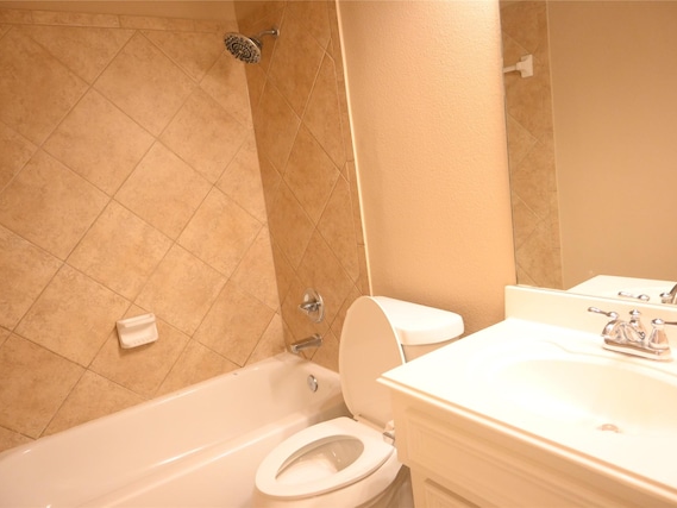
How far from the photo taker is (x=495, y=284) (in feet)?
4.46

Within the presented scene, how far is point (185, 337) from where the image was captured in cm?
224

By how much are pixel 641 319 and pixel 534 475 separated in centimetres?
50

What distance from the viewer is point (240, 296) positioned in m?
2.39

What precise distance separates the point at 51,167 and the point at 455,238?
5.29ft

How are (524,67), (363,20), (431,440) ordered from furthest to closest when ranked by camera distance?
(363,20) > (524,67) > (431,440)

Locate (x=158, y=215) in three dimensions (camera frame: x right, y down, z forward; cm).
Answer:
(-82, -17, 215)

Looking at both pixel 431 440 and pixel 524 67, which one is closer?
pixel 431 440

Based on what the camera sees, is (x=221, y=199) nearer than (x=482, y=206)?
No

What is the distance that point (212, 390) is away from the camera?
88.4 inches

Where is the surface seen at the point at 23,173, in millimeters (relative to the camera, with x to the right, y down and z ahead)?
(-1242, -319, 1857)

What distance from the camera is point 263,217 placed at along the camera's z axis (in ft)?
7.98

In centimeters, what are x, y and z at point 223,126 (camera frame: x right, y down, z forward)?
(-56, -61, 228)

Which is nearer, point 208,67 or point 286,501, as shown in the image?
point 286,501

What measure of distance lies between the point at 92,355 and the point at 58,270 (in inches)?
15.2

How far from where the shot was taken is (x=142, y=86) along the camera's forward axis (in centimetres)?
207

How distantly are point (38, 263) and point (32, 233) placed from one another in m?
0.12

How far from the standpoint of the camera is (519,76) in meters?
1.21

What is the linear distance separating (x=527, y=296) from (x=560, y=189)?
29 cm

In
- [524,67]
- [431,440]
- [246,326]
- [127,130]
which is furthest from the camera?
[246,326]

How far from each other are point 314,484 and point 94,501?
75 cm

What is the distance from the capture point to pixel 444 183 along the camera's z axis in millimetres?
1431

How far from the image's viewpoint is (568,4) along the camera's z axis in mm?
1105
